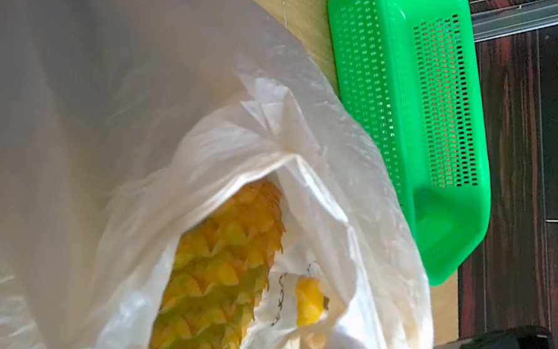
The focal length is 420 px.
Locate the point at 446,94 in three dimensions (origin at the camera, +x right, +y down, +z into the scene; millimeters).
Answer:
(255, -112, 602)

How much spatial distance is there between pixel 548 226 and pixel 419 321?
704 mm

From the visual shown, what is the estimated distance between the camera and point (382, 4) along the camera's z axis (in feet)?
1.310

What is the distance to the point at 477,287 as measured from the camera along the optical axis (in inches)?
29.44

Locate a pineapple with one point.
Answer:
(217, 282)

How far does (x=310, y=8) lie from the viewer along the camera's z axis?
1.556 feet

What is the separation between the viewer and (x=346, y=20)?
1.506 feet

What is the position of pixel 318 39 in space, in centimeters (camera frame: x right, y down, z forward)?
(4.9, -14.7, 48.2)

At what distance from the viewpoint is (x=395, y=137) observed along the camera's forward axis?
0.426 m

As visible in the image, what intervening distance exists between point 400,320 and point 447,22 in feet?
1.862

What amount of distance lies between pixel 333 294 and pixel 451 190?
0.582 meters

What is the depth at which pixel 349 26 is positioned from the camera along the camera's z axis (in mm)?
456

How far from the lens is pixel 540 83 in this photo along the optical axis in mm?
696

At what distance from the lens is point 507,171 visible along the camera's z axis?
725mm

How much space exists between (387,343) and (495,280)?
2.405 feet
